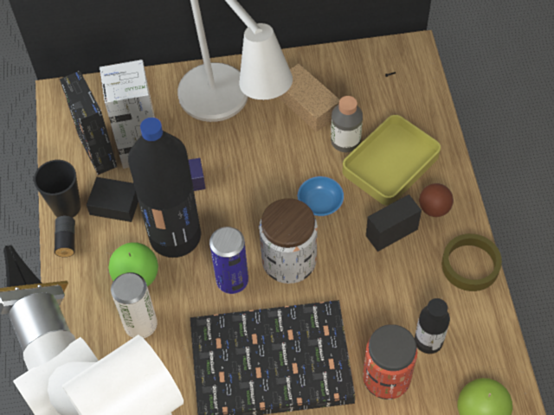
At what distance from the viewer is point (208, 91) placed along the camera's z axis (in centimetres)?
181.9

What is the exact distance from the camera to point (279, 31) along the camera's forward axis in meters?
1.933

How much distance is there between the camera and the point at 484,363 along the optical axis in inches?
61.18

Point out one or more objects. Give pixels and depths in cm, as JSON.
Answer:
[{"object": "can", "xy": [229, 259], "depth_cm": 152.2}]

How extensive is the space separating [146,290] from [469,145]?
1454 mm

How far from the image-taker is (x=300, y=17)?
1.909 m

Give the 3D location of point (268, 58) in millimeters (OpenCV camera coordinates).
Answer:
(-11, -207, 1395)

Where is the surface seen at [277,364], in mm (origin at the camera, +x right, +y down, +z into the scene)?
(1, 239, 1530)

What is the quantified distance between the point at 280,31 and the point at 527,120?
1.079 m

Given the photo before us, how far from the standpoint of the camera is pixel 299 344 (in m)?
1.546

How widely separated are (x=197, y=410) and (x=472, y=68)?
1.675 metres

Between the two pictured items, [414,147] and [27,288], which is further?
[414,147]

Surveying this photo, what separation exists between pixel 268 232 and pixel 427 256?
11.39 inches

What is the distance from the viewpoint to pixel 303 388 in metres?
1.509

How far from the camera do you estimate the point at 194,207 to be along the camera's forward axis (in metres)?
1.590

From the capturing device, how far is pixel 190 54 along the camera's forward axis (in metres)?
1.951

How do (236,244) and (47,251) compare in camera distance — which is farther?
(47,251)

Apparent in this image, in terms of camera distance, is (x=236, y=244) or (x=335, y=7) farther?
(x=335, y=7)
